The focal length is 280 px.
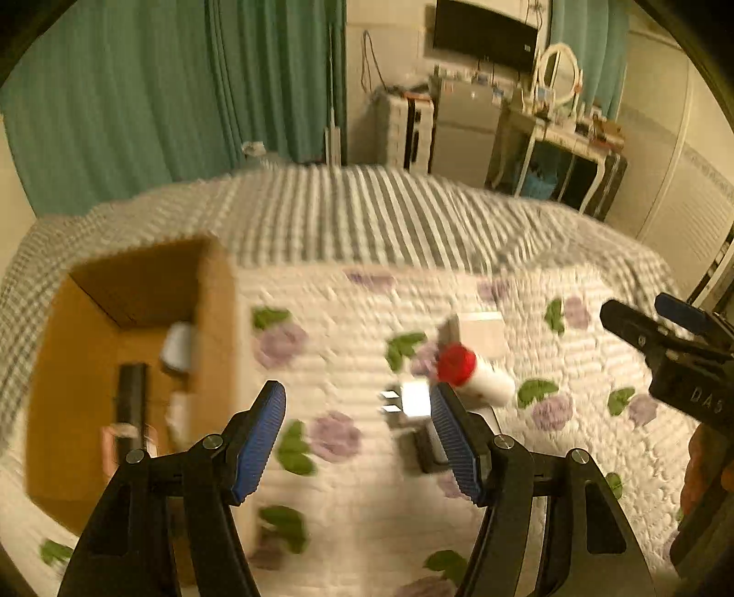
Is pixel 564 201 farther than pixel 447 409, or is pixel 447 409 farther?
pixel 564 201

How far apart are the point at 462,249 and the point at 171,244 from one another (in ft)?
0.96

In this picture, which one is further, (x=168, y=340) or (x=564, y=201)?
(x=564, y=201)

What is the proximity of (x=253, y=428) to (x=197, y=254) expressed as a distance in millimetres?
148

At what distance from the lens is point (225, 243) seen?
29.7 centimetres

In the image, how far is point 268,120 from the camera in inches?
62.89

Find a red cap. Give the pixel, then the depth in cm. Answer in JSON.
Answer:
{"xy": [456, 365], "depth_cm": 21.0}

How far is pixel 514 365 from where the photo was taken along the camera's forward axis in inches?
9.88

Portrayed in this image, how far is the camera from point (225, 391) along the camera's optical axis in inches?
5.84

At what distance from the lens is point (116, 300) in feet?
0.66

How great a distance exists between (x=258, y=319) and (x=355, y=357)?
0.315ft

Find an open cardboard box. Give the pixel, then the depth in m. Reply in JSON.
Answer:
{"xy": [215, 294], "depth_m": 0.156}

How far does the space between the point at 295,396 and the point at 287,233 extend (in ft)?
0.59

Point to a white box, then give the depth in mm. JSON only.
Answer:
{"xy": [482, 331], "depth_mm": 247}

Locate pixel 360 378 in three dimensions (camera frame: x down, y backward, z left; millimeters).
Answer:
(54, -235, -5)

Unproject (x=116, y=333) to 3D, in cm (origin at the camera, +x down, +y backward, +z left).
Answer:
(2.1, -23.1, 26.7)

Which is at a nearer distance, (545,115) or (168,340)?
(168,340)

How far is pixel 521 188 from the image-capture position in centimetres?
150.9

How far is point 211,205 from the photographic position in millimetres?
345

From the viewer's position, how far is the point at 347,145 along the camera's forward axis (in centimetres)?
177.5
